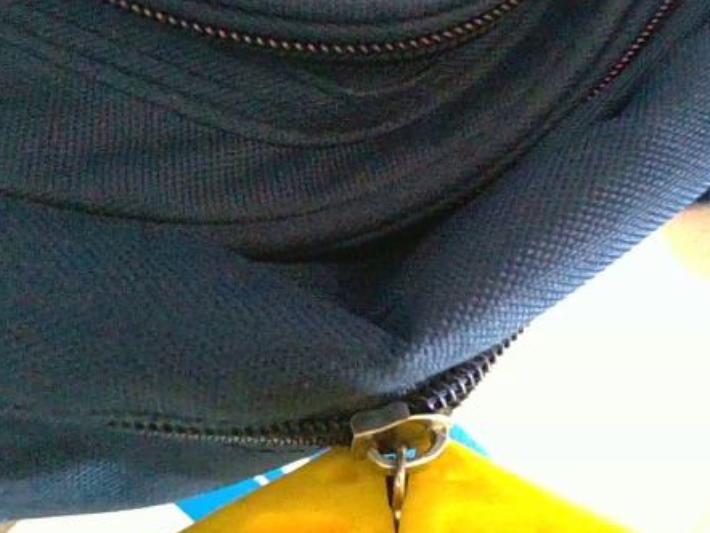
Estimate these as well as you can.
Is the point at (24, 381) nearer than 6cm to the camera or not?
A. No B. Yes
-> A.
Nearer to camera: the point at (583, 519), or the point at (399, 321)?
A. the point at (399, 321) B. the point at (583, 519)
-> B.
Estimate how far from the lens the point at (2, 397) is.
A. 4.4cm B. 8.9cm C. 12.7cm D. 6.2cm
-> B.
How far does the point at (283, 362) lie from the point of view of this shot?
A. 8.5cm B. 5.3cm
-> A.
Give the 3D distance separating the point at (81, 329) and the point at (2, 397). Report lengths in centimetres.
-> 1.5cm
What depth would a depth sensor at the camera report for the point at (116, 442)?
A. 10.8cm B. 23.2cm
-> A.
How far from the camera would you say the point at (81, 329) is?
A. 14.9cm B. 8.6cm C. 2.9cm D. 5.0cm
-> B.
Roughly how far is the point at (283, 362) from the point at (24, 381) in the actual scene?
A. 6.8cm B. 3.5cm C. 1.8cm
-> B.
